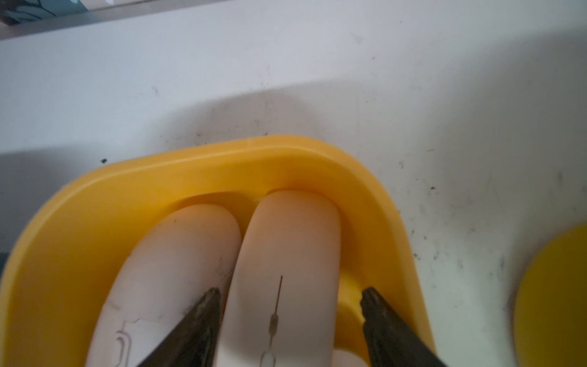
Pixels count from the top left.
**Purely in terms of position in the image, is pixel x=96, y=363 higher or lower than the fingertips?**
lower

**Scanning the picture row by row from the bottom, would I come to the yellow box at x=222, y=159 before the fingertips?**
no

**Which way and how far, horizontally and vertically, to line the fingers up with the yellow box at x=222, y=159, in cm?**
left: 3.2 centimeters; up: 5.5 centimeters

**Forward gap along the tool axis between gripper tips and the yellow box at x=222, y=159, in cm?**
2.3 centimeters

